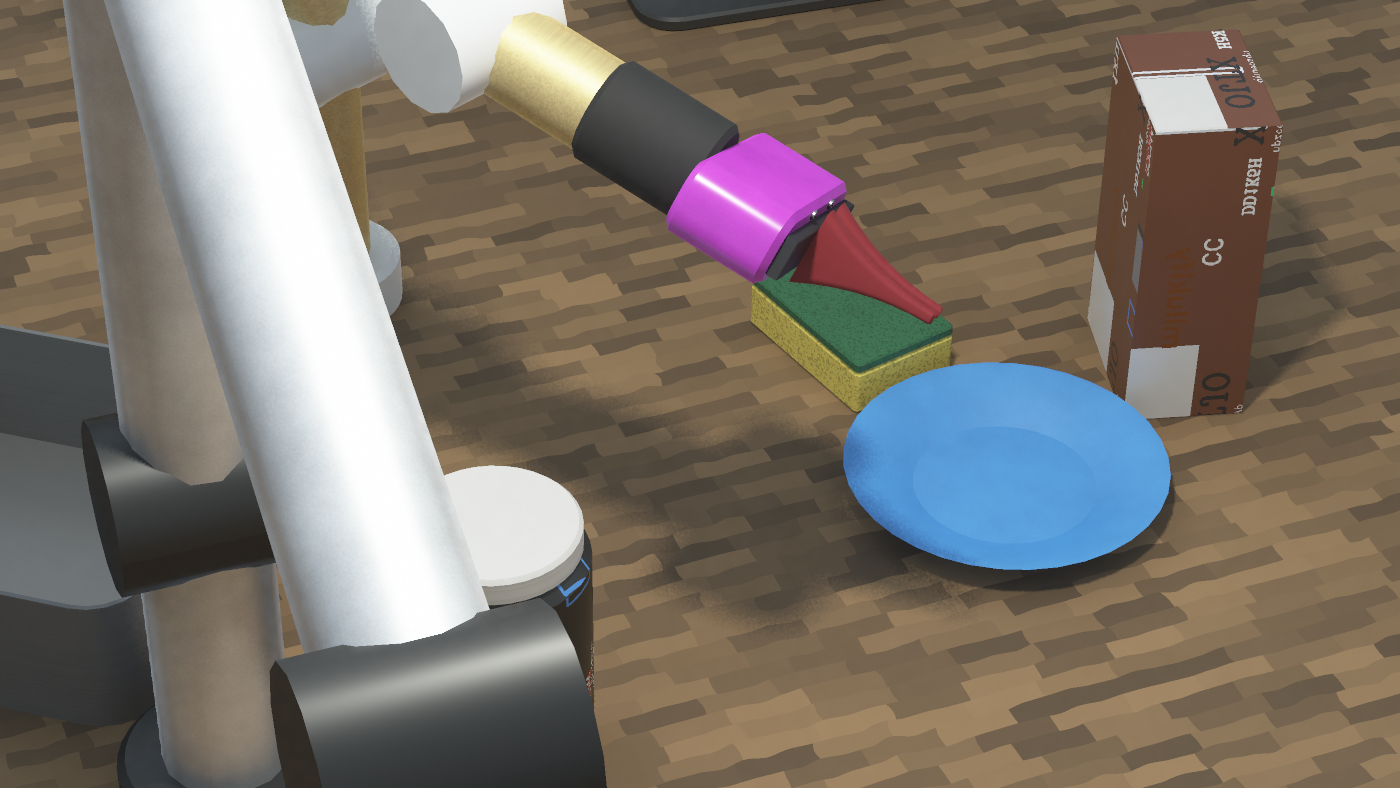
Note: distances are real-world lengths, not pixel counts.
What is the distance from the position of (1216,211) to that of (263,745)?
0.560 meters

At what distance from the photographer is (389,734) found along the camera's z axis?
94.7cm

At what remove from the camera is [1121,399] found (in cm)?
172.7

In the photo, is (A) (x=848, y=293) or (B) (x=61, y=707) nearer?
(B) (x=61, y=707)

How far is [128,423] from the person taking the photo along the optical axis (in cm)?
135.0

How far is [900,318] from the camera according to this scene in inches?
69.17

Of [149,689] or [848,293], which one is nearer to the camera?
[149,689]

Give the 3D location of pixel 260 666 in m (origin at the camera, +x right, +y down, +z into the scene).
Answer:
(-0.193, 0.120, 1.433)

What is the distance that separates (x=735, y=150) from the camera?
1.451m

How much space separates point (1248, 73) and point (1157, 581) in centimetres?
26.5

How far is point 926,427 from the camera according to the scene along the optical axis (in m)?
1.724

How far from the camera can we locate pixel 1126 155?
1695 millimetres

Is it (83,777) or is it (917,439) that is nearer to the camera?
(83,777)

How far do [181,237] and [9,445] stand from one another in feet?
2.204

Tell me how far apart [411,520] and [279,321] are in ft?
0.275

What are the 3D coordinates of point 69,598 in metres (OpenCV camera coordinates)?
(-0.313, 0.101, 1.618)

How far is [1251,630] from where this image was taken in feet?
5.292
